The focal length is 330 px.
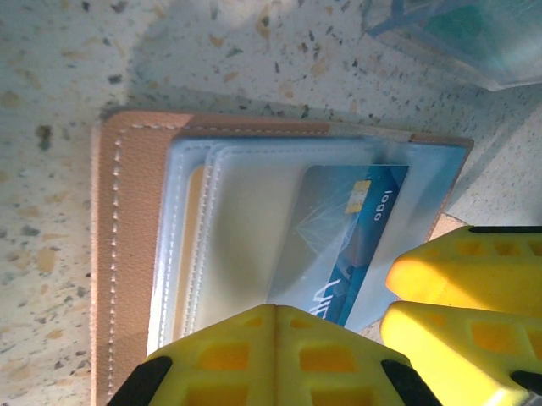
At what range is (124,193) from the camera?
6.3 centimetres

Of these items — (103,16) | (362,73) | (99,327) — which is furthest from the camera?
(362,73)

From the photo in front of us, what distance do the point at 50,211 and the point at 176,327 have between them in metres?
0.041

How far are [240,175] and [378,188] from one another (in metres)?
0.058

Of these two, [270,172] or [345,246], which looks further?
[345,246]

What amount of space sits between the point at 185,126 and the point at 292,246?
0.049m

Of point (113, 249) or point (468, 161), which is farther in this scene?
point (468, 161)

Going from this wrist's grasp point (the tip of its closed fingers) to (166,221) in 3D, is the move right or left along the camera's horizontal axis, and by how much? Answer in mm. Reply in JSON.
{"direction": "left", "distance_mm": 24}

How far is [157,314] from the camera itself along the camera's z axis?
3.13 inches

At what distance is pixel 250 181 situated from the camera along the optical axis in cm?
7.8

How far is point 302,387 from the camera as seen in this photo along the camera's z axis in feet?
0.180

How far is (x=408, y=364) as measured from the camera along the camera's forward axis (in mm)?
61

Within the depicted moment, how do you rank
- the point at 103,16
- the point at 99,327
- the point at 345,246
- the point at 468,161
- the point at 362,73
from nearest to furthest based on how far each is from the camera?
the point at 103,16
the point at 99,327
the point at 362,73
the point at 345,246
the point at 468,161

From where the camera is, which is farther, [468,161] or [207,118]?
[468,161]

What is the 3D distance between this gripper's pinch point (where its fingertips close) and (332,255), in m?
0.032

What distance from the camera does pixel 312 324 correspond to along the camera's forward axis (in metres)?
0.077

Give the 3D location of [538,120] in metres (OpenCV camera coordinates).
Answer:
(0.183, -0.056, 0.223)

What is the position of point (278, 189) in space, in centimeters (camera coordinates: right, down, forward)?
(0.2, -0.3, 8.5)

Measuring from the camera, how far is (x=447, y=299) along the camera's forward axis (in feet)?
0.402

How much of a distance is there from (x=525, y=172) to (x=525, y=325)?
23.3 cm

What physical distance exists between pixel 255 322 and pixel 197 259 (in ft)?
0.067

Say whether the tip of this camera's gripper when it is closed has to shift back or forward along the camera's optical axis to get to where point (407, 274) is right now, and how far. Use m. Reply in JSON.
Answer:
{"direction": "forward", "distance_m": 0.034}

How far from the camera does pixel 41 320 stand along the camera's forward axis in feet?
0.225

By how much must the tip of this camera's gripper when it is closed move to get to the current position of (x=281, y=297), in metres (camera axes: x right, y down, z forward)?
(0.002, -0.004, 0.012)

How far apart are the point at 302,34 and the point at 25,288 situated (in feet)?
0.261

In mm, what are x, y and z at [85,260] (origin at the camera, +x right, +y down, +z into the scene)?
(-39, 12, 69)

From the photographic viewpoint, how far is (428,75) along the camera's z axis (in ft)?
0.380
